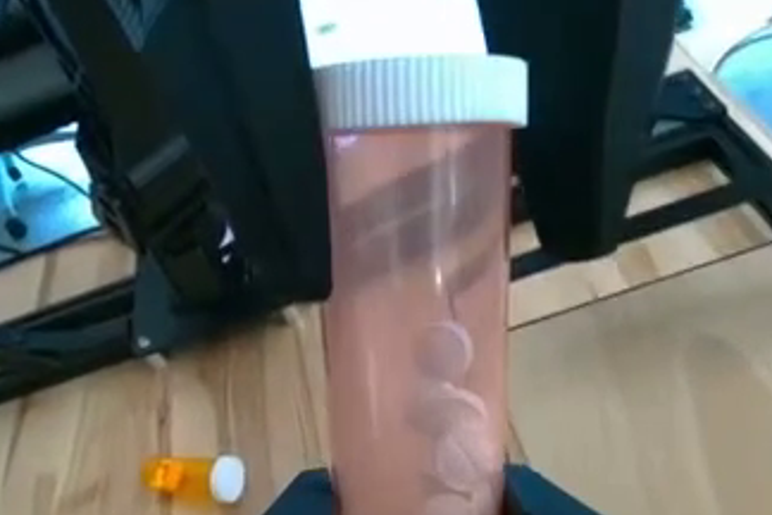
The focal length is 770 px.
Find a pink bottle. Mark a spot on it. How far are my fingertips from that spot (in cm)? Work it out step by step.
Where the fingertips would meet: at (422, 499), depth ≈ 10.9 cm
Pink bottle: at (418, 113), depth ≈ 8.3 cm
Forward = object depth - fingertip depth = 8.3 - 10.9 = -2.6 cm
Right of the fingertips ≈ -0.3 cm
Down from the fingertips ≈ -4.6 cm
Distance = √(forward² + right² + down²) = √((-2.6)² + (-0.3)² + (-4.6)²) = 5.3 cm
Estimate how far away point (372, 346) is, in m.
0.09
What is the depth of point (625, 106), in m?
0.09
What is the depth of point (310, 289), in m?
0.09
